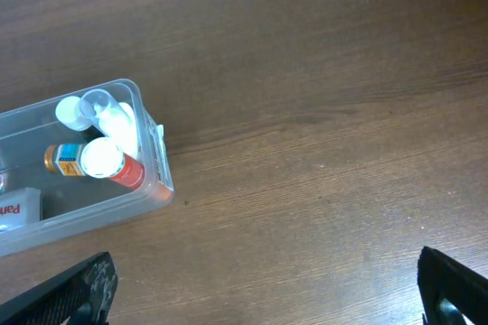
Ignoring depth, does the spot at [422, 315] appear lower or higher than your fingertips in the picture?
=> lower
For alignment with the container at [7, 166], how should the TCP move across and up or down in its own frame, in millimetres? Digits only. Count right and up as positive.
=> -334, -97
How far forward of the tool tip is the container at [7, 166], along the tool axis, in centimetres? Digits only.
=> 27.8
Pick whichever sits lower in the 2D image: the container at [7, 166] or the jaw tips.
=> the jaw tips
